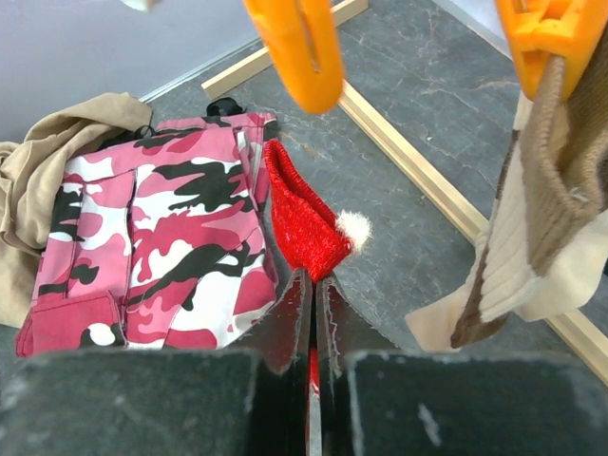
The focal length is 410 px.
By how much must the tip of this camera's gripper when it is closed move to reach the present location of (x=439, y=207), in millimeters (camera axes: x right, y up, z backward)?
(136, 38, -270)

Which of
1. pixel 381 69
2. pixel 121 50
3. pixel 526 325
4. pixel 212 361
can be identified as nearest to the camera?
pixel 212 361

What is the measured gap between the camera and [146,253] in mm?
442

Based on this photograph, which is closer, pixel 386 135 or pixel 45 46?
pixel 386 135

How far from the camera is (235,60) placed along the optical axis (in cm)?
61.4

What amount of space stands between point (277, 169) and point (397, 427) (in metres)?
0.138

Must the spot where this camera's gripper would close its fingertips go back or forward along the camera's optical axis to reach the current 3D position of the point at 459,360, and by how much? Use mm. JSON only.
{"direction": "back", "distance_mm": 116}

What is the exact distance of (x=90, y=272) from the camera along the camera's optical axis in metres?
0.446

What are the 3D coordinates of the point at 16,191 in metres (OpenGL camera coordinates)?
(-0.320, 0.041, -0.467)

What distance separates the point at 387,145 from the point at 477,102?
0.129 m

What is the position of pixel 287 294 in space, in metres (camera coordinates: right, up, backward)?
(-0.004, -0.018, -0.113)

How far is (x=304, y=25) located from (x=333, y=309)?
0.221 ft

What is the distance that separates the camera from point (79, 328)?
418 mm

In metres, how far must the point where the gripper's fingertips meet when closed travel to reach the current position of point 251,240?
0.295

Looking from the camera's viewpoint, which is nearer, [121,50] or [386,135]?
[386,135]

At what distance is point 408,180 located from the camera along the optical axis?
45.4 centimetres

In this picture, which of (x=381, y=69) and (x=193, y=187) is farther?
(x=381, y=69)

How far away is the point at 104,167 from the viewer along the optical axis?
1.644 ft

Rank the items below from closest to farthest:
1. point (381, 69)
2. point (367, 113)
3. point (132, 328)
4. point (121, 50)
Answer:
point (132, 328) < point (367, 113) < point (381, 69) < point (121, 50)

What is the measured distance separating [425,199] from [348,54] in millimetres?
256

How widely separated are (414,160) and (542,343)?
20.6 centimetres

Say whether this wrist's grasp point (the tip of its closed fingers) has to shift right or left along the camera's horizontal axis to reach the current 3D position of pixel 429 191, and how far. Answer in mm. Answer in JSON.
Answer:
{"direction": "right", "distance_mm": 127}

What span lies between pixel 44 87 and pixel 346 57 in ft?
1.455

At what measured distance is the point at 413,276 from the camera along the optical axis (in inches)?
15.88

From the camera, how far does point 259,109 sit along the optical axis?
556 millimetres

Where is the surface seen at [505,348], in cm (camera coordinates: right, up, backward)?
(17.9, -10.6, -35.4)

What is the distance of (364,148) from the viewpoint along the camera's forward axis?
488mm
